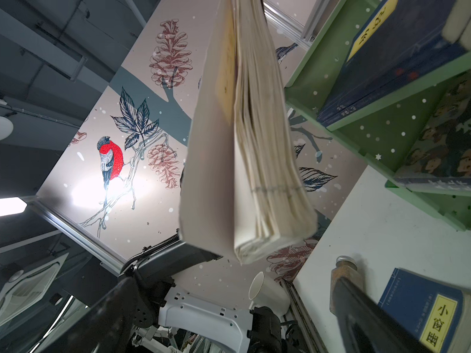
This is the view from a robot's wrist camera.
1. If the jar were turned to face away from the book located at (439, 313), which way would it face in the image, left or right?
left
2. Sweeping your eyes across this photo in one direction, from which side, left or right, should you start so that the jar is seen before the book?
left
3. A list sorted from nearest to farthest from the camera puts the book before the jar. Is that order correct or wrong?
correct
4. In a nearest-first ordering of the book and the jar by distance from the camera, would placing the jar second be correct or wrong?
correct
